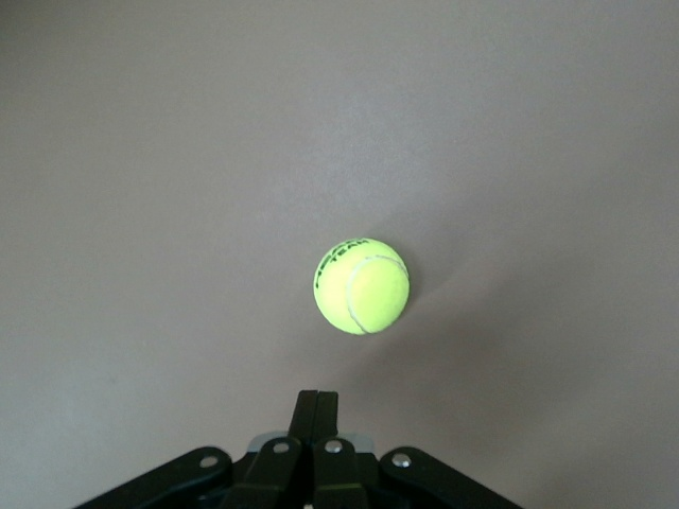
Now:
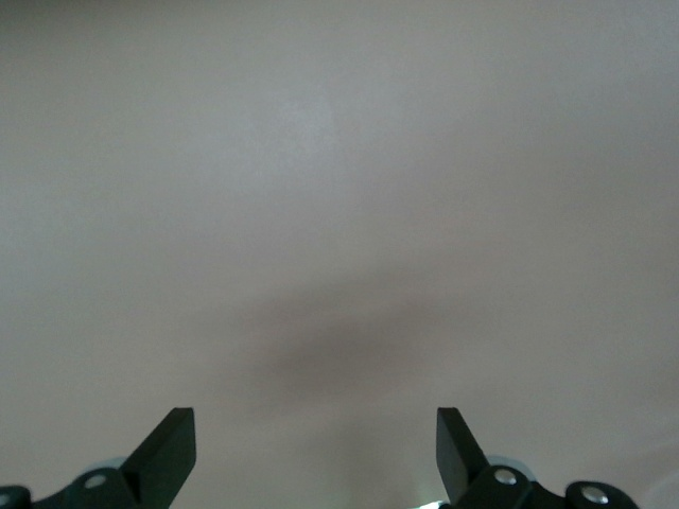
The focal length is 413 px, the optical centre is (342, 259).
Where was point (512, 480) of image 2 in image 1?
on the gripper
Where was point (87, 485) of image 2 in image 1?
on the gripper
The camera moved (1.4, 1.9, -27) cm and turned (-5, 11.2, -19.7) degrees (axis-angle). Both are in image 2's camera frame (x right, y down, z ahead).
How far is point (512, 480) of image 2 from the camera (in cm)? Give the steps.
In image 1: it moves with the camera, so can't triangulate
Estimated depth ≈ 10.8 cm
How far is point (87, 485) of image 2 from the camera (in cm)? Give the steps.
In image 1: it moves with the camera, so can't triangulate
Estimated depth ≈ 10.5 cm
